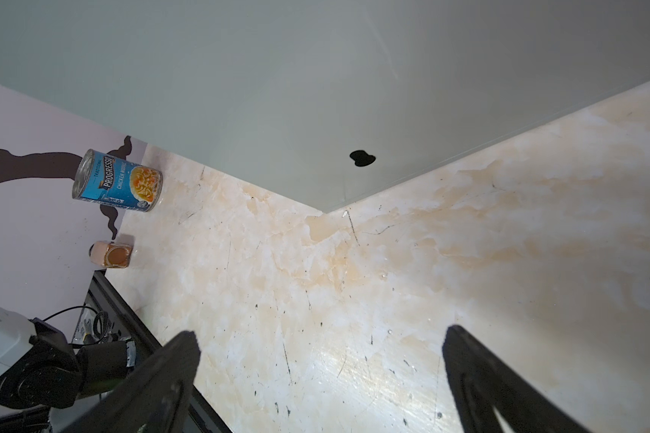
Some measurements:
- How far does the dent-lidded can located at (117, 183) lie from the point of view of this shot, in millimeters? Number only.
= 444
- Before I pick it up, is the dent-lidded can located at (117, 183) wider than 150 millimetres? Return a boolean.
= false
